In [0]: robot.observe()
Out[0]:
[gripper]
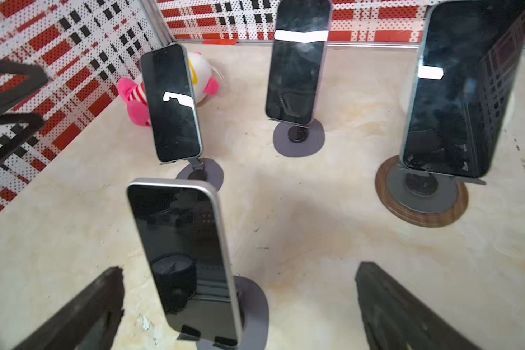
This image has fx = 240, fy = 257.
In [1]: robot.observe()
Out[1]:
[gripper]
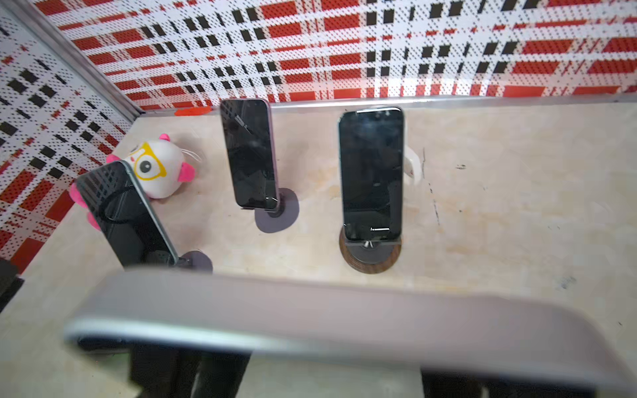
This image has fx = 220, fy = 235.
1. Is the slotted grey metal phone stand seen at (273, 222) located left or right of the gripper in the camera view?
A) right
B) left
B
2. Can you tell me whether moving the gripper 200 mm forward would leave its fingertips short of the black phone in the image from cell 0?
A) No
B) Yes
B
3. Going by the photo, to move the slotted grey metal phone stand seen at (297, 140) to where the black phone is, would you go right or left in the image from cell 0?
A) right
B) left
B
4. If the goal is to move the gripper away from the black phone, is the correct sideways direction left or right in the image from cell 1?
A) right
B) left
A
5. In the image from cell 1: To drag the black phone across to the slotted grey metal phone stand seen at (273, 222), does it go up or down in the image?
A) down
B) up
A
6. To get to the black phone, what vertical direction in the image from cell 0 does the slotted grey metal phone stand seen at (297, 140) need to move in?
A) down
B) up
B
